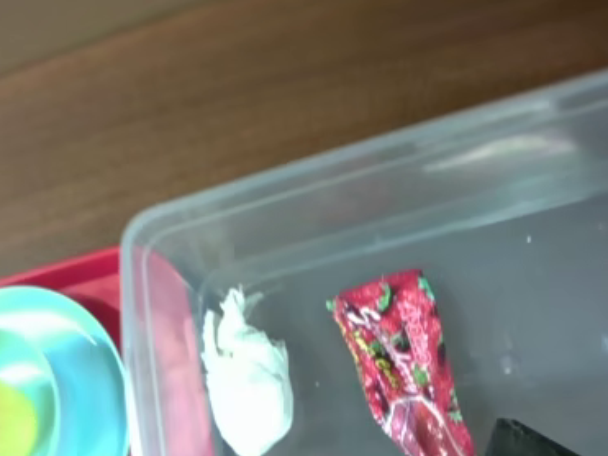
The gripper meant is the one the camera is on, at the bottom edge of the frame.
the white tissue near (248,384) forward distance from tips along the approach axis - 150mm
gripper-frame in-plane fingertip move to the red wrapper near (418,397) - Right by 96mm, then down by 111mm
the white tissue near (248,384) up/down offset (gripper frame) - Down by 108mm
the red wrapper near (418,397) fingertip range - 206mm
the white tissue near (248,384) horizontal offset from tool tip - Right by 9mm
